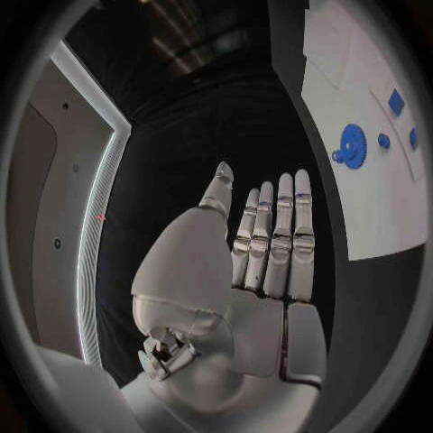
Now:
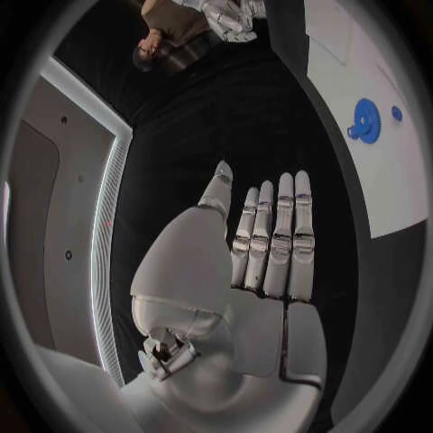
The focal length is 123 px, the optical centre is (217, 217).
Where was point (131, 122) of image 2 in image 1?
[131, 119]
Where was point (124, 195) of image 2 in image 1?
[117, 191]
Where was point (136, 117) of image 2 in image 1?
[136, 115]
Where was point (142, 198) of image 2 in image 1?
[135, 196]
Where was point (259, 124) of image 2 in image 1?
[254, 138]
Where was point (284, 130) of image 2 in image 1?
[278, 146]
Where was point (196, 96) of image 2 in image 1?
[196, 103]
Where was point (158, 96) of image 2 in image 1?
[160, 97]
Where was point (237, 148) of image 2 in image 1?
[231, 159]
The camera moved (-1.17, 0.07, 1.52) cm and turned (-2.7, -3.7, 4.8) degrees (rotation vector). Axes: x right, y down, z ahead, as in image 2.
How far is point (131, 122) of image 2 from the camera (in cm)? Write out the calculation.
In image 1: (131, 119)
Lens distortion: too large to triangulate
Depth by eye ~ 128.5 cm
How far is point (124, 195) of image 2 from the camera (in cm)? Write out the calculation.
In image 1: (117, 191)
Lens distortion: too large to triangulate
Depth by eye ~ 112.2 cm
